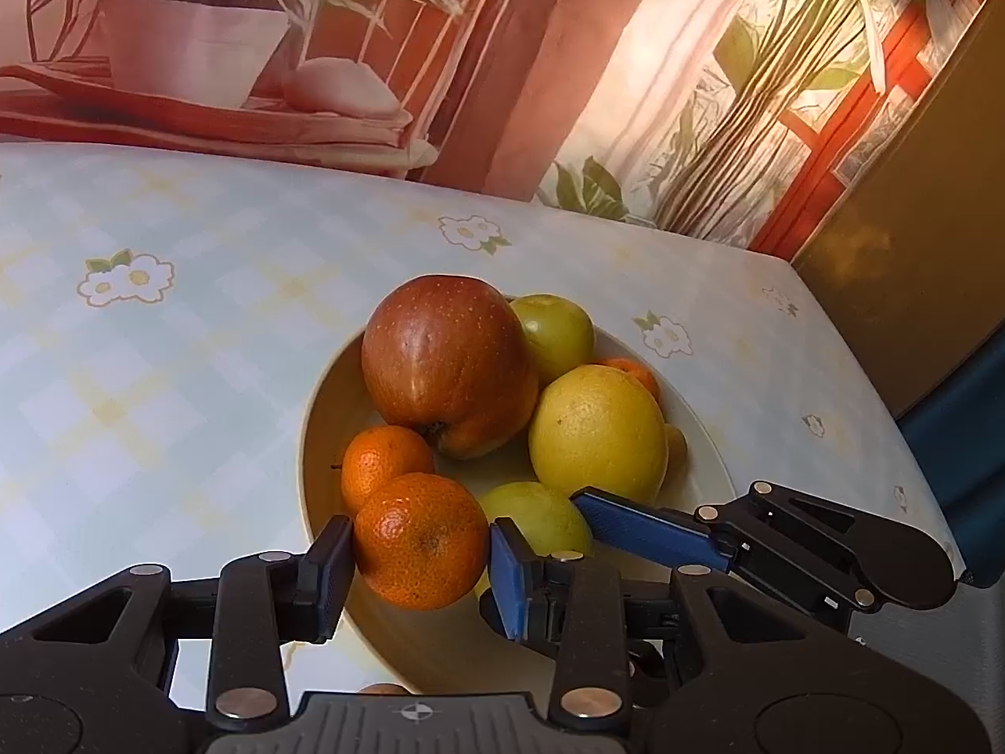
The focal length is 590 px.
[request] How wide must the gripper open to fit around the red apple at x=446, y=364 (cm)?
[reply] About 6.1 cm across.
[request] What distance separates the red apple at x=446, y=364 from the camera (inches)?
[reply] 7.8 in from the camera.
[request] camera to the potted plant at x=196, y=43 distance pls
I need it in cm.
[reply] Depth: 34.0 cm.
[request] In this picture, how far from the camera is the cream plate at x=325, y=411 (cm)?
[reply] It's roughly 20.3 cm from the lens.
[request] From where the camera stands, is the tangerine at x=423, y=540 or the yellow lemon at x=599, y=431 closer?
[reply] The tangerine sits closer.
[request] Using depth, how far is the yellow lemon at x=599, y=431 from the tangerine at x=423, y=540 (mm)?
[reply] 93 mm
